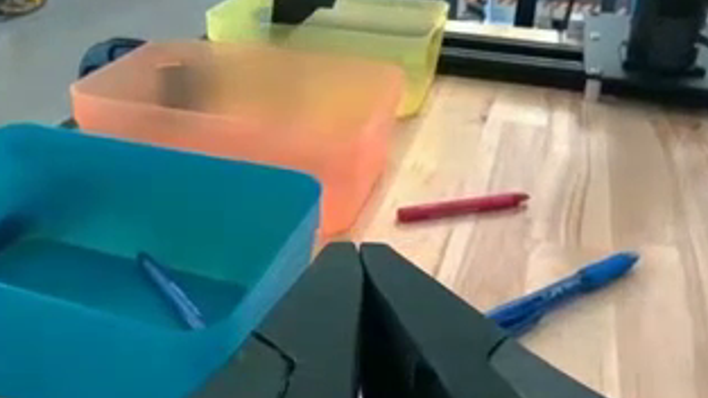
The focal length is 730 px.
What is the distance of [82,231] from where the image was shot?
0.40 meters

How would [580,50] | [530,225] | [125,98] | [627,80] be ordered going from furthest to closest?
[580,50], [627,80], [125,98], [530,225]

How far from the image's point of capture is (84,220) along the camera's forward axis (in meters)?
0.39

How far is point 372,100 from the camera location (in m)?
0.52

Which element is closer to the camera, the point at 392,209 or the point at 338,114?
the point at 392,209

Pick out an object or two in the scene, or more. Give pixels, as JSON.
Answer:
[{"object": "blue bin", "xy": [62, 283]}]

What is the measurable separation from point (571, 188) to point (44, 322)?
343 millimetres

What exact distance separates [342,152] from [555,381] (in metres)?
0.33

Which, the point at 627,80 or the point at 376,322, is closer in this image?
the point at 376,322

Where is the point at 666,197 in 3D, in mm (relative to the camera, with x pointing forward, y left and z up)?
(482, -198, 1)

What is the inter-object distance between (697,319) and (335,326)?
34.3 cm

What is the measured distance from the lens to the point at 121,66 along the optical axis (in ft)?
1.57

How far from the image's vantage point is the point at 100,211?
0.39 meters

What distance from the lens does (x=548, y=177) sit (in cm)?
49.8

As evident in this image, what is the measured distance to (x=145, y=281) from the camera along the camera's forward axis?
1.230ft

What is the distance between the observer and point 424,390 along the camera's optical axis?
0.238 ft

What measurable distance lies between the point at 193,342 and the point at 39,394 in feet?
0.28

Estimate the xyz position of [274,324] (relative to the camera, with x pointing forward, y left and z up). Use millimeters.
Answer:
(78, 8, -13)
